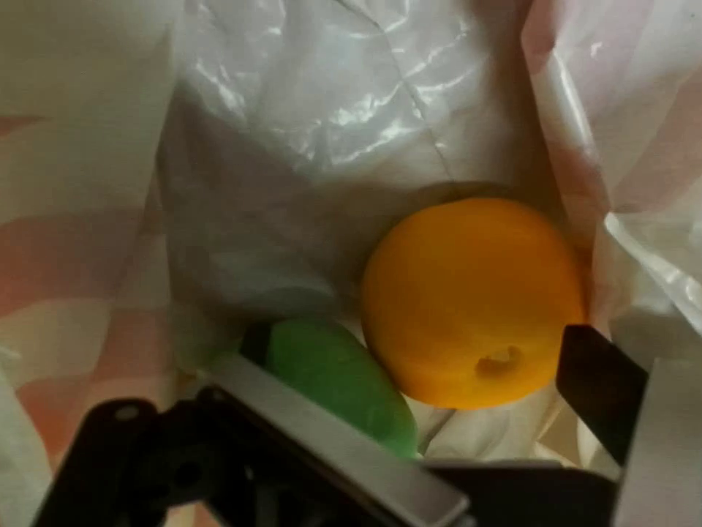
What's the grasp width for the orange plastic fruit? (in centimetres)
7.2 cm.
distance from camera to the orange plastic fruit? (in centimetres)
16.5 cm.
